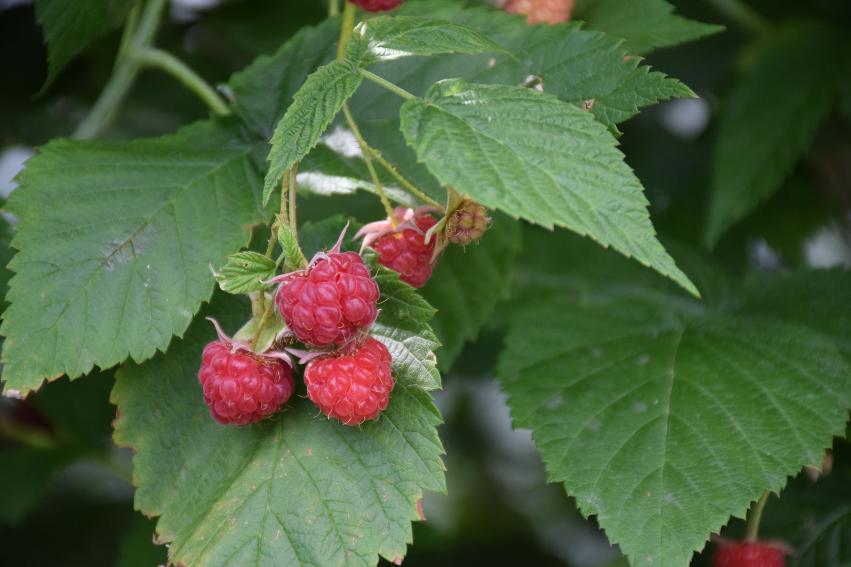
Query: Along its longest axis, how long is the cluster of raspberries at 326,328? Reply in plain English.
Result: The object referred to as the cluster of raspberries at 326,328 is roughly 5.5 cm long.
Query: Measure the green leaf at 536,164 to the cluster of raspberries at 326,328, straight line. Reply in plain English.
Result: The distance separating the green leaf at 536,164 and the cluster of raspberries at 326,328 is roughly 4.8 cm.
Query: Is the raspberry at 329,300 more than 3 cm wide, edge to edge? (yes/no)
Result: no
Query: real length of the green leaf at 536,164? Reply in plain English.
Result: The span of the green leaf at 536,164 along its longest direction is 6.2 cm.
